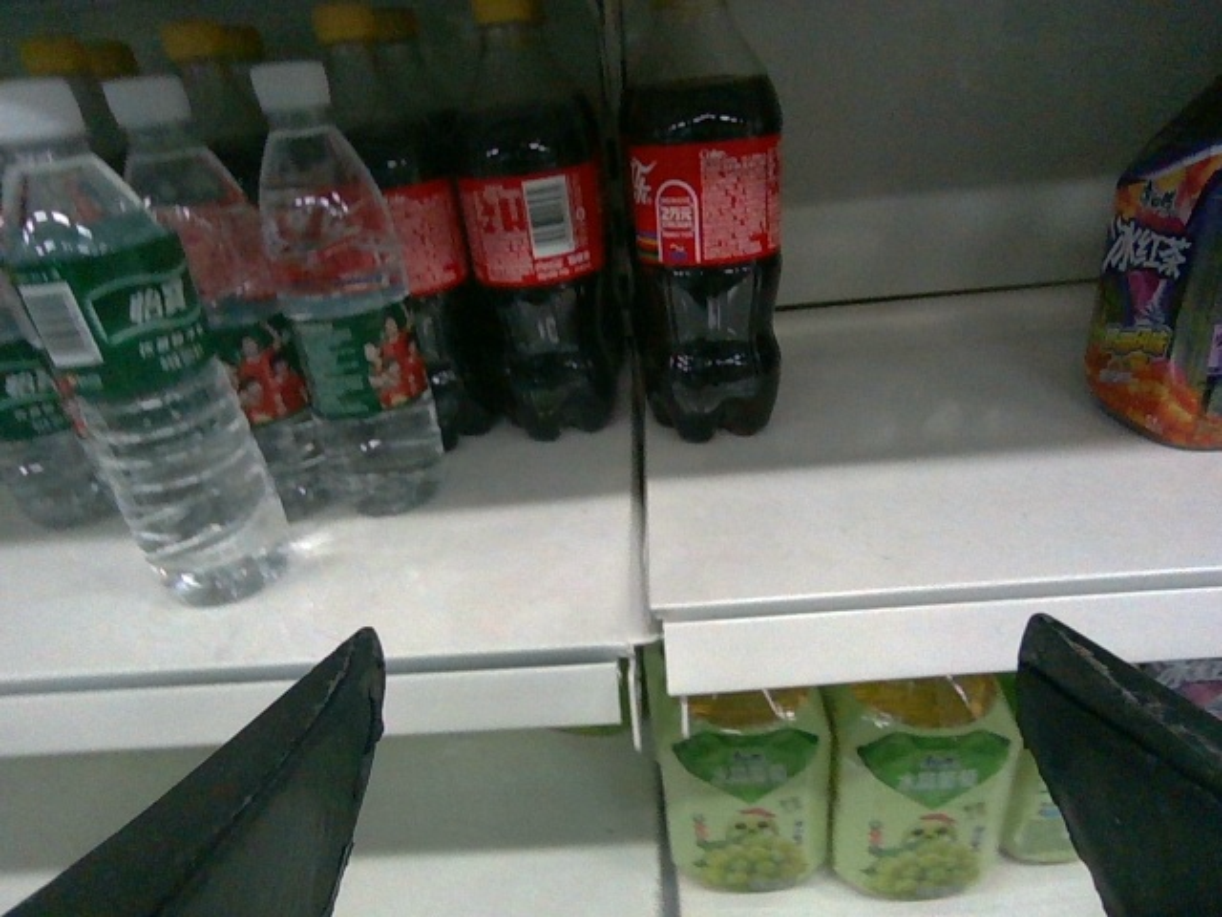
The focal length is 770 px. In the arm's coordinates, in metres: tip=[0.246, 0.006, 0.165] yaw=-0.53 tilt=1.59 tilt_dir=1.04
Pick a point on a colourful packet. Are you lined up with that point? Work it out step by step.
Colourful packet: pixel (1161, 308)
Where the gripper would land, going straight down: below the picture
Error right in the picture ≈ 0.243 m
Error up in the picture ≈ 0.286 m
Picture right, in the arm's axes = (cos(yaw), sin(yaw)) = (cos(-0.53), sin(-0.53)) = (0.863, -0.506)
Picture up, in the arm's axes = (-sin(yaw), cos(yaw)) = (0.506, 0.863)
Move = error right · picture right + error up · picture up = 0.243 · (0.863, -0.506) + 0.286 · (0.506, 0.863) = (0.354, 0.124) m
Goal = tip + move = (0.246, 0.006) + (0.354, 0.124) = (0.600, 0.130) m
Length of the move = √(0.354² + 0.124²) = 0.375 m
Lined up (within 0.02 m)? 0.375 ≥ 0.02, so no
